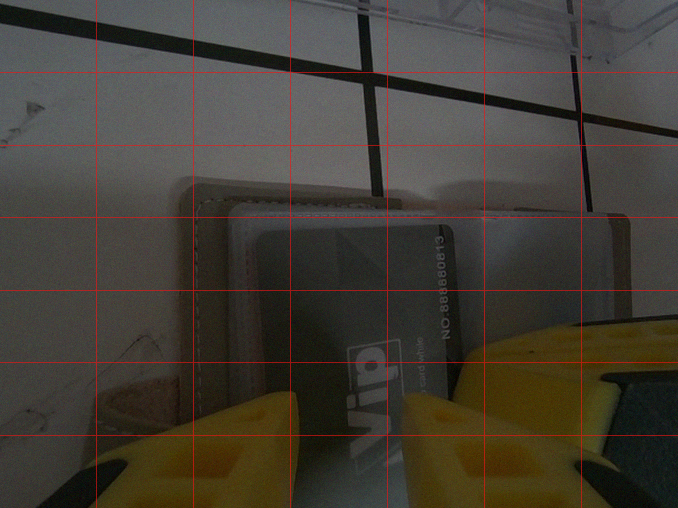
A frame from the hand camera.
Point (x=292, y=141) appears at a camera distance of 112 mm.
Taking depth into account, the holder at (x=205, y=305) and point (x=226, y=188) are 27 mm apart.
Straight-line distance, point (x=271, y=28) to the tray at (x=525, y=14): 104 mm.
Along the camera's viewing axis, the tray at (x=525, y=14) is 161 mm out.
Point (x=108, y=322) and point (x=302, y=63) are 78 mm apart.
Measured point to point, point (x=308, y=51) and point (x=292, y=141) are 26 mm apart.
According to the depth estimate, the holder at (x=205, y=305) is 97 mm from the camera.
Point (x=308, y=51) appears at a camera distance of 117 mm.
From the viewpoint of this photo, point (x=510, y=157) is 151 mm away.
